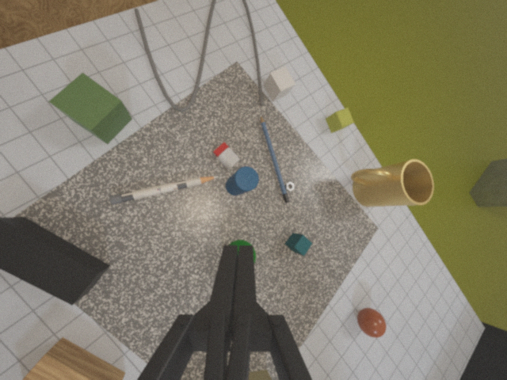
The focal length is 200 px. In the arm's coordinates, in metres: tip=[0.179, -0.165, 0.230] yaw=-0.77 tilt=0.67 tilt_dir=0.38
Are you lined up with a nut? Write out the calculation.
Nut: at (291, 184)
Spot straight below the gripper: (213, 234)
Gap right in the image: about 0.119 m
Gap up in the image: about 0.075 m
Image right, in the arm's axes = (cos(yaw), sin(yaw)) = (cos(-0.77), sin(-0.77)) = (0.718, -0.696)
Image up, in the arm's axes = (-sin(yaw), cos(yaw)) = (0.696, 0.718)
Move = gap right * image right + gap up * image up = 0.119 * (0.718, -0.696) + 0.075 * (0.696, 0.718) = (0.138, -0.029) m
New position = tip + move = (0.179, -0.165) + (0.138, -0.029) = (0.317, -0.194) m
Distance to move = sqrt(0.138^2 + (-0.029)^2) = 0.141 m
Lined up (within 0.02 m)? 0.141 >= 0.02, so no
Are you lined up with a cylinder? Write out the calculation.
Cylinder: at (242, 181)
Spot straight below the gripper: (213, 234)
Gap right in the image: about 0.024 m
Gap up in the image: about 0.065 m
Image right, in the arm's axes = (cos(yaw), sin(yaw)) = (cos(-0.77), sin(-0.77)) = (0.718, -0.696)
Image up, in the arm's axes = (-sin(yaw), cos(yaw)) = (0.696, 0.718)
Move = gap right * image right + gap up * image up = 0.024 * (0.718, -0.696) + 0.065 * (0.696, 0.718) = (0.062, 0.030) m
New position = tip + move = (0.179, -0.165) + (0.062, 0.030) = (0.241, -0.135) m
Distance to move = sqrt(0.062^2 + 0.030^2) = 0.069 m
Lined up (within 0.02 m)? 0.069 >= 0.02, so no
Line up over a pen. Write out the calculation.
Pen: at (158, 189)
Spot straight below the gripper: (213, 234)
Gap right in the image: about -0.071 m
Gap up in the image: about 0.058 m
Image right, in the arm's axes = (cos(yaw), sin(yaw)) = (cos(-0.77), sin(-0.77)) = (0.718, -0.696)
Image up, in the arm's axes = (-sin(yaw), cos(yaw)) = (0.696, 0.718)
Move = gap right * image right + gap up * image up = -0.071 * (0.718, -0.696) + 0.058 * (0.696, 0.718) = (-0.011, 0.091) m
New position = tip + move = (0.179, -0.165) + (-0.011, 0.091) = (0.168, -0.074) m
Distance to move = sqrt((-0.011)^2 + 0.091^2) = 0.092 m
Lined up to begin with (within 0.02 m)? 0.092 >= 0.02, so no
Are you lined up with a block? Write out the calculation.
Block: at (298, 244)
Spot straight below the gripper: (213, 234)
Gap right in the image: about 0.114 m
Gap up in the image: about -0.014 m
Image right, in the arm's axes = (cos(yaw), sin(yaw)) = (cos(-0.77), sin(-0.77)) = (0.718, -0.696)
Image up, in the arm's axes = (-sin(yaw), cos(yaw)) = (0.696, 0.718)
Move = gap right * image right + gap up * image up = 0.114 * (0.718, -0.696) + (-0.014) * (0.696, 0.718) = (0.072, -0.089) m
New position = tip + move = (0.179, -0.165) + (0.072, -0.089) = (0.251, -0.254) m
Distance to move = sqrt(0.072^2 + (-0.089)^2) = 0.114 m
Lined up (within 0.02 m)? 0.114 >= 0.02, so no
